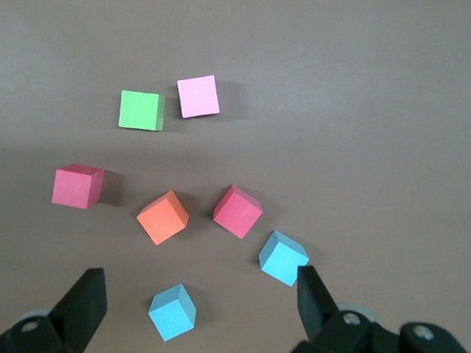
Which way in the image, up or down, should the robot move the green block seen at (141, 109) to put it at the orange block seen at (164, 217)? Down
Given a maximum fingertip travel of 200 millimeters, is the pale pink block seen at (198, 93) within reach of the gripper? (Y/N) N
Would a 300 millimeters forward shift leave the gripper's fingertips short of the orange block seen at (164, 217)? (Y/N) Y
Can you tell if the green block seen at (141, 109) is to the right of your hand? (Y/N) N
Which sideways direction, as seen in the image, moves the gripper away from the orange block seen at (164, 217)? Right
